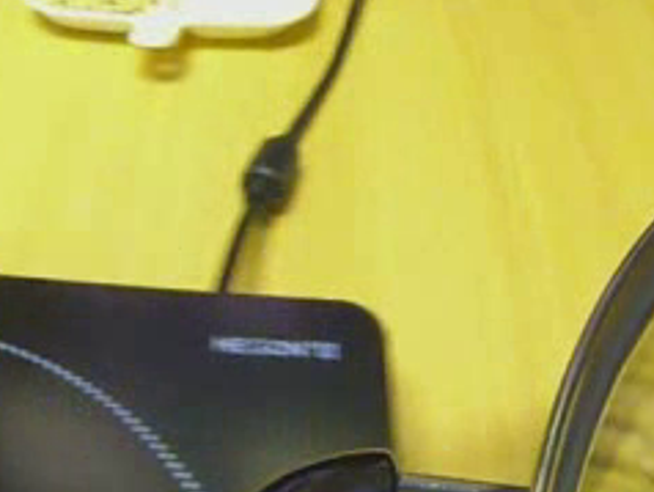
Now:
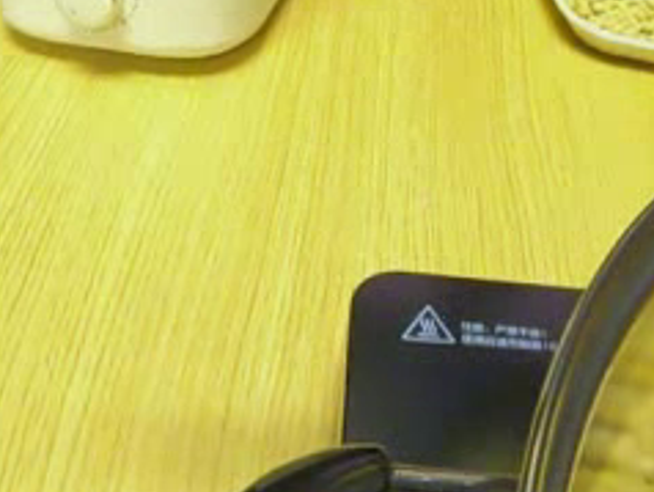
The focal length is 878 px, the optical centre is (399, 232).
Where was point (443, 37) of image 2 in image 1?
out of view
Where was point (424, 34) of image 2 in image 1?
out of view
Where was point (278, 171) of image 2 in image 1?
out of view
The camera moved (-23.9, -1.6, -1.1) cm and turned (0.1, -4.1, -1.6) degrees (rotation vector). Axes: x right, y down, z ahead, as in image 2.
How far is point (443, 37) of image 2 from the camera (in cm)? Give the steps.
Same point in image 1: out of view, so can't triangulate
Depth by eye ≈ 42.1 cm
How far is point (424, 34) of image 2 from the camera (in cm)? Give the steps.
Same point in image 1: out of view, so can't triangulate
Depth by eye ≈ 42.0 cm
